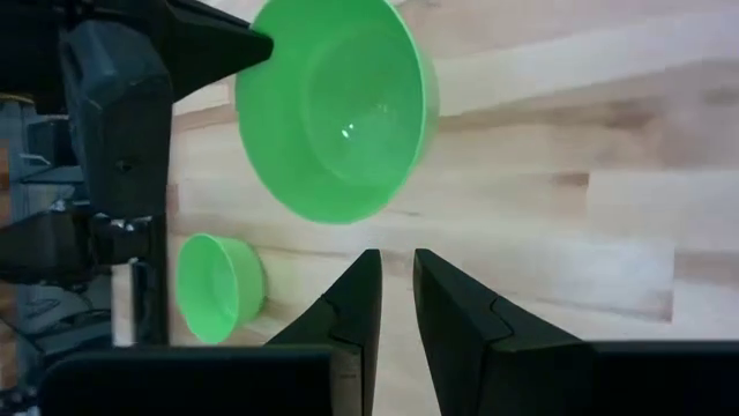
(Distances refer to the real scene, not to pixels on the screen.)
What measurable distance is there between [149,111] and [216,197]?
0.38 m

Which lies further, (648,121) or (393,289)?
(393,289)

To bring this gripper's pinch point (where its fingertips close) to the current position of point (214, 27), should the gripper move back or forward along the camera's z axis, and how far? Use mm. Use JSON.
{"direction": "forward", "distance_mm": 66}

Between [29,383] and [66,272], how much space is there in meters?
1.15

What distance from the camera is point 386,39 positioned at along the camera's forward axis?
21.2cm

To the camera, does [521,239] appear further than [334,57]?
Yes

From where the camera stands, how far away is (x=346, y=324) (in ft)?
0.21

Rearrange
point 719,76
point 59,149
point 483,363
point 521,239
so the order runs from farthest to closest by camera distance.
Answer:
1. point 59,149
2. point 521,239
3. point 719,76
4. point 483,363

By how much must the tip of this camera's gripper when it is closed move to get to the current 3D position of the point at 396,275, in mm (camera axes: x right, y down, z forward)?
(14, 42, 213)

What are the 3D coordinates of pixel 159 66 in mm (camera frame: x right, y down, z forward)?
(-59, -39, 106)

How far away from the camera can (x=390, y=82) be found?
22.7 centimetres

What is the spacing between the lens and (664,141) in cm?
21.5

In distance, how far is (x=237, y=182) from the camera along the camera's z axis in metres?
0.44

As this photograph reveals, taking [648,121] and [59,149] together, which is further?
[59,149]

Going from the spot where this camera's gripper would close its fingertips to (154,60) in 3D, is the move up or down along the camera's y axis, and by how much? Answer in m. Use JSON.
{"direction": "up", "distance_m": 0.060}

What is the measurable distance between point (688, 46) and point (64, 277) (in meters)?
0.61

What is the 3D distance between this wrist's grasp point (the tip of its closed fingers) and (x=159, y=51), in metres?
0.14

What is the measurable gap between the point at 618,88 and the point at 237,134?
369 millimetres

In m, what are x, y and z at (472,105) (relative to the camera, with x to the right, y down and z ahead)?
(0.077, -0.073, 0.279)

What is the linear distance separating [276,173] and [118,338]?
1.952ft

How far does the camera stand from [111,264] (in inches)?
19.31

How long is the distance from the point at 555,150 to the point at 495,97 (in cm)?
5.6

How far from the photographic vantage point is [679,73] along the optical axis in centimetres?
21.1

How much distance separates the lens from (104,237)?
481 millimetres

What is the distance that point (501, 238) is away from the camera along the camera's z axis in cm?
27.1

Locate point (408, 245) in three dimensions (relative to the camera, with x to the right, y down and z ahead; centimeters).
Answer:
(3.3, 3.4, 31.5)

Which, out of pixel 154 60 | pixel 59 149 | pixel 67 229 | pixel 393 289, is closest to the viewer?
pixel 154 60
